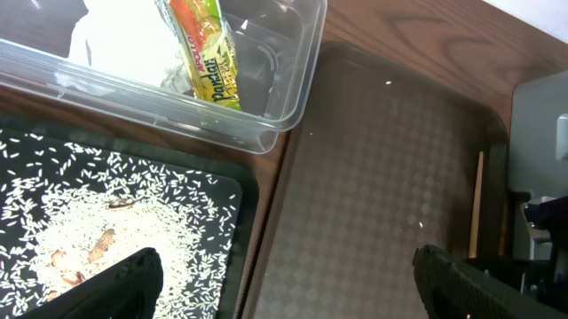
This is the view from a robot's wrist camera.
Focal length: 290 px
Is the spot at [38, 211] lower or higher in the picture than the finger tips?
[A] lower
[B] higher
B
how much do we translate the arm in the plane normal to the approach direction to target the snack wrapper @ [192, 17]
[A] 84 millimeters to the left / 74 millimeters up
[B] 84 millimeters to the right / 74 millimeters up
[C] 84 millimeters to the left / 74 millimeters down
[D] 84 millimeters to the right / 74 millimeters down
A
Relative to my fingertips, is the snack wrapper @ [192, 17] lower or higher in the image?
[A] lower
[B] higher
B
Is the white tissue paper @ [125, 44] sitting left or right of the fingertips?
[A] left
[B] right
A
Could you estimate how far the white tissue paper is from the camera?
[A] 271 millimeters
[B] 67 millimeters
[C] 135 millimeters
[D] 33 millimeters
A
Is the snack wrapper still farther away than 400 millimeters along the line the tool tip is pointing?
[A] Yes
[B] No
B
